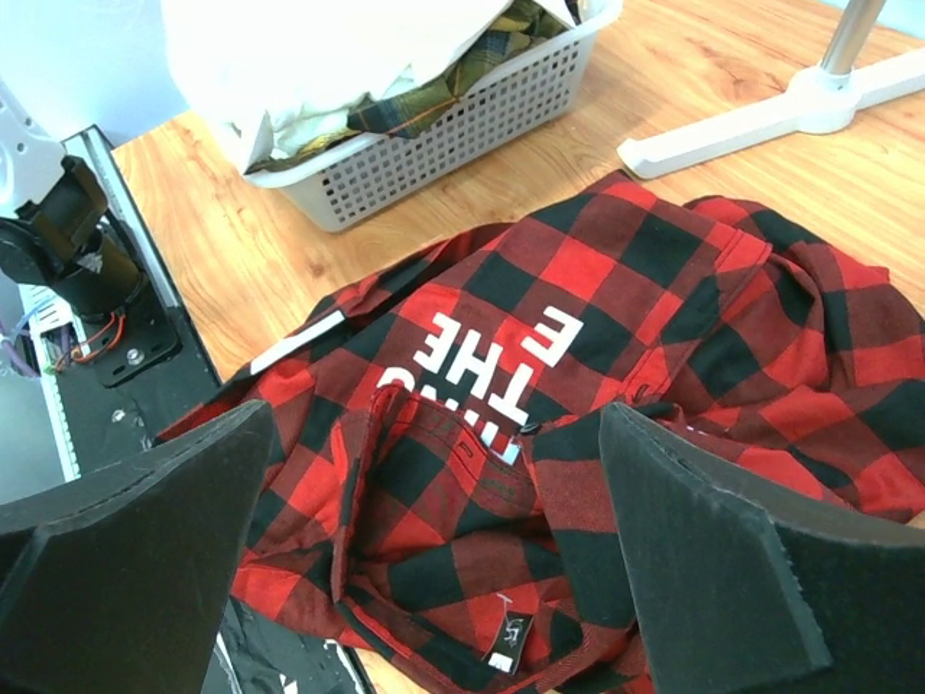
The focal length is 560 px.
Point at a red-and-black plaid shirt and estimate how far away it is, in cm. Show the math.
Location: (435, 490)
Edge pixels: (251, 604), (902, 299)
Apparent size = √((902 - 251)² + (604 - 299)²) = 719 px
Real size ≈ 43.2 cm
Depth = focal length × real size / apparent size = 560 × 43.2 / 719 = 33.6 cm
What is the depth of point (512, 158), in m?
0.536
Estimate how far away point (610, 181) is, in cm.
39.0
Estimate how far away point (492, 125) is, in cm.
49.9
